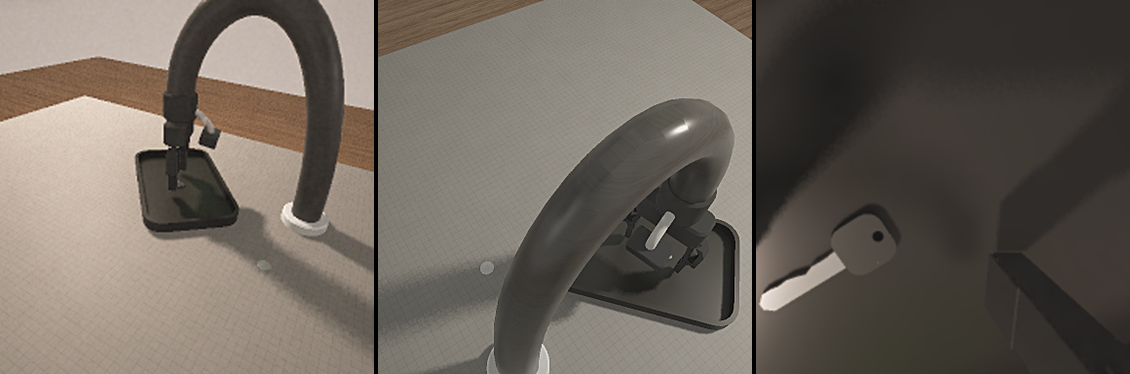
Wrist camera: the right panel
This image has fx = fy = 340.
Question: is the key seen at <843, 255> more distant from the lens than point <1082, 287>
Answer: no

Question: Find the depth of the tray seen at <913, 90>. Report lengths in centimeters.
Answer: Looking through the camera, the tray seen at <913, 90> is about 11.0 centimeters away.

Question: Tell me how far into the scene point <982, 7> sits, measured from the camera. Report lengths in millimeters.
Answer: Point <982, 7> appears at a camera distance of 109 millimeters.

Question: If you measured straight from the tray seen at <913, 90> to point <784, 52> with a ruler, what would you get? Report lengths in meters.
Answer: A straight line from the tray seen at <913, 90> to point <784, 52> would be 0.044 meters long.

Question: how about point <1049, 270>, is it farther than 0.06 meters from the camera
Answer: yes

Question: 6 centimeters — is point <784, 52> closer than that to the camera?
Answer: no

